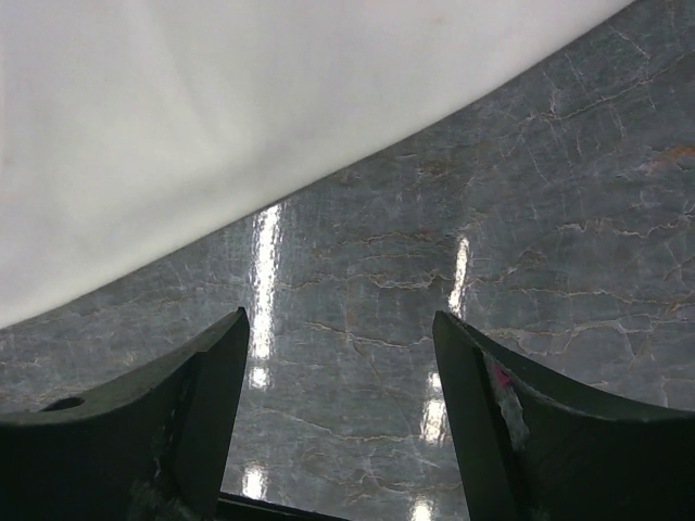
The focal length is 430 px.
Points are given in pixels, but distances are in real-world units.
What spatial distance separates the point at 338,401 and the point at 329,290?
0.078 m

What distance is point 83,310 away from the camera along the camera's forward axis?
1.031 feet

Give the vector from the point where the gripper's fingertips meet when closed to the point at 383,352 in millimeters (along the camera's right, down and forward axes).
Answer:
(27, 39, 133)

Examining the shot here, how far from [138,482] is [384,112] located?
0.235 meters

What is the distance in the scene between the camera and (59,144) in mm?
296

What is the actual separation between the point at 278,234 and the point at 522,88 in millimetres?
173

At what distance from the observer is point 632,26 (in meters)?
0.231

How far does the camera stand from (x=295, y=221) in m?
0.278

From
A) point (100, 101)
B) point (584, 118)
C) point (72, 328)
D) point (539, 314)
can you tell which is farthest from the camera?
point (72, 328)

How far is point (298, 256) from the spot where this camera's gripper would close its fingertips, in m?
0.138

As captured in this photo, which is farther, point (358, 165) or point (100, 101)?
point (100, 101)

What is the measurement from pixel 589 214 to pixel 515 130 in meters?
0.066

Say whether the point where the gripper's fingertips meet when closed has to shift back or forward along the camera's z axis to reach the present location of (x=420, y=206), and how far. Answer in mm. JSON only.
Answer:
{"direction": "forward", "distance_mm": 115}

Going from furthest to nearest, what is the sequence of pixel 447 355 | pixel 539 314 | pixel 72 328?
pixel 72 328
pixel 539 314
pixel 447 355

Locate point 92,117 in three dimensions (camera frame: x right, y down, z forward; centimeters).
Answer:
(-17.4, -9.9, 28.9)

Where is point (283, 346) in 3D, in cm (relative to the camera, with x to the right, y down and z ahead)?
(-4.2, 5.9, 29.3)

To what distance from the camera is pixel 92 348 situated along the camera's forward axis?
318mm

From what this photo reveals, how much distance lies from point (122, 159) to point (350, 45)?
0.171 meters

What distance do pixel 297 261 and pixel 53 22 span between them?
0.230 metres

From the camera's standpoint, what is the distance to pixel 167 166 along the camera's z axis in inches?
11.25

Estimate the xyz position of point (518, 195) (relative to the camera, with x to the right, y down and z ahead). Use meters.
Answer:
(0.104, -0.039, 0.253)

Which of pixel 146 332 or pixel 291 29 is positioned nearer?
pixel 291 29

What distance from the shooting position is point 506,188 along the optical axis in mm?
254

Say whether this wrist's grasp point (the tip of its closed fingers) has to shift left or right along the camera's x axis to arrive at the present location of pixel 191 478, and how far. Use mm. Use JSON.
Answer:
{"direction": "left", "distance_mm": 33}

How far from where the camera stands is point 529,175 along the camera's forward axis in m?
0.251

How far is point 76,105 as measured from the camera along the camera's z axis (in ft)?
0.950
